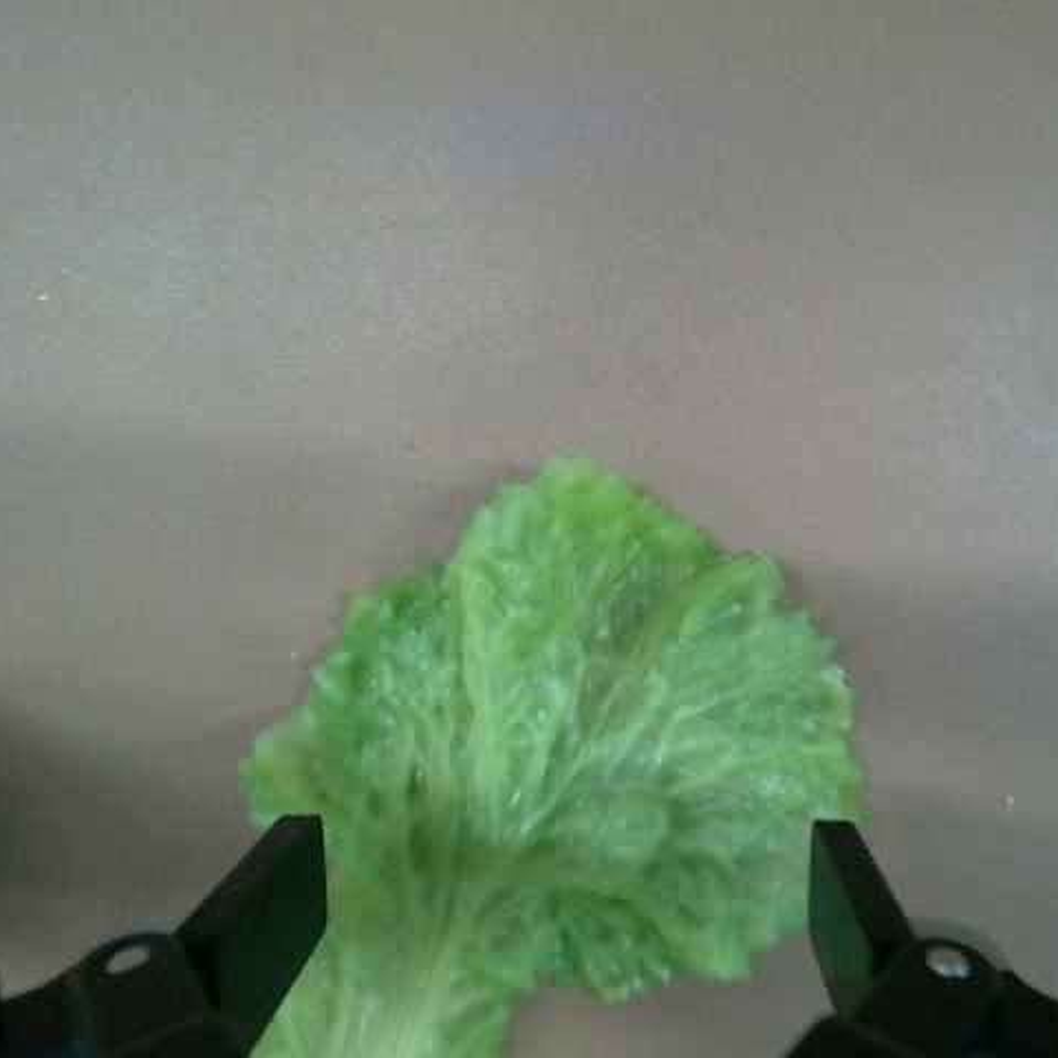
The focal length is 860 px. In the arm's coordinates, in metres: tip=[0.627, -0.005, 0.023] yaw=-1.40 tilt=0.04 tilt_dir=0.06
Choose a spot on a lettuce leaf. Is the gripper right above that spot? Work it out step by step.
Lettuce leaf: pixel (571, 752)
Where the gripper would land: (576, 835)
Error right in the image: about 0.000 m
Error up in the image: about 0.015 m
Image right, in the arm's axes = (cos(yaw), sin(yaw)) = (cos(-1.40), sin(-1.40)) = (0.170, -0.985)
Image up, in the arm's axes = (-sin(yaw), cos(yaw)) = (0.985, 0.170)
Move = error right * image right + error up * image up = 0.000 * (0.170, -0.985) + 0.015 * (0.985, 0.170) = (0.015, 0.003) m
Target = tip + move = (0.627, -0.005) + (0.015, 0.003) = (0.642, -0.002) m
Length of the move = sqrt(0.015^2 + 0.003^2) = 0.015 m
Lined up (within 0.02 m)? 0.015 < 0.02, so yes
